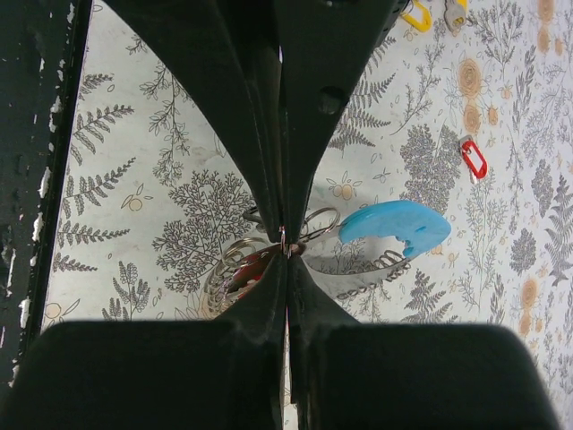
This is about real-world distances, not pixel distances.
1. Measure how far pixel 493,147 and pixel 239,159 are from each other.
Around 376 mm.
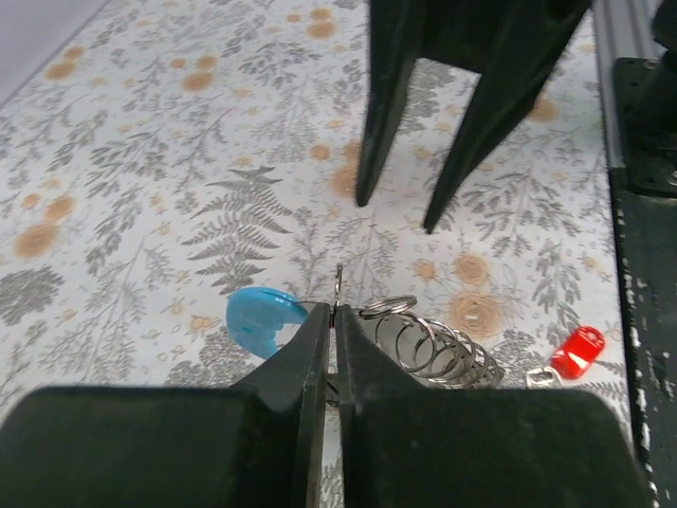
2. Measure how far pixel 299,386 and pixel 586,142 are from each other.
Around 444 mm.
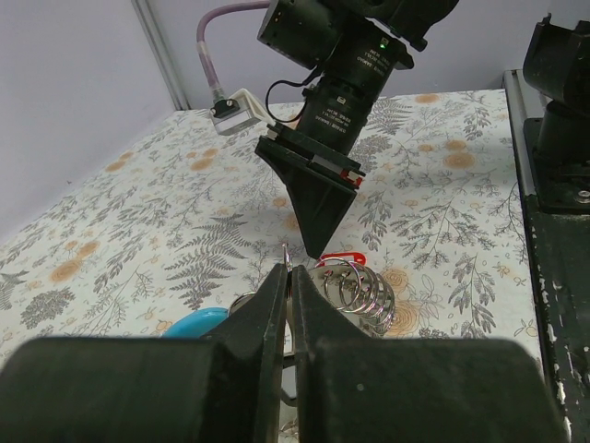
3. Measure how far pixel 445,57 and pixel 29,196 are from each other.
Around 781 mm.
